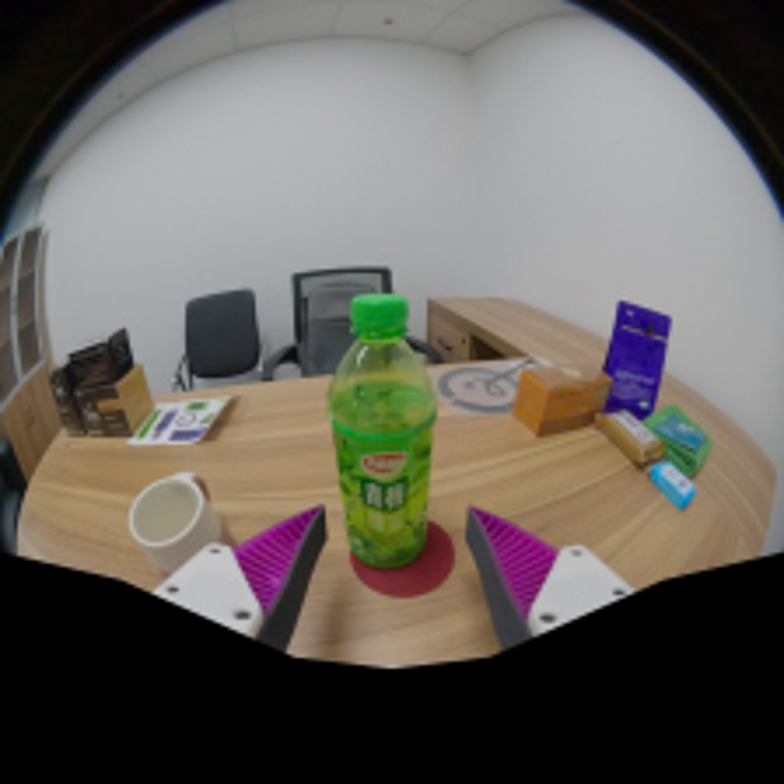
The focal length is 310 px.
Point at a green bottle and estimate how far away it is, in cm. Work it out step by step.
Pixel: (383, 439)
Edge pixels: (334, 432), (432, 432)
Apparent size = 432 − 334 = 98 px
Actual size ≈ 5.4 cm
Depth = focal length × actual size ÷ apparent size = 310 × 5.4 ÷ 98 = 17.1 cm
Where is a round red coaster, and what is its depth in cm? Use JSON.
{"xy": [411, 582], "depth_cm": 20.4}
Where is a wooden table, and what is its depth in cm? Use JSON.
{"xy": [526, 474], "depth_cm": 31.7}
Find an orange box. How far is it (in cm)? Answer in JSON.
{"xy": [558, 400], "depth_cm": 35.8}
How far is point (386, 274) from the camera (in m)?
1.238
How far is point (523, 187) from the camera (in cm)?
111.2
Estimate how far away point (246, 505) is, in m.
0.272
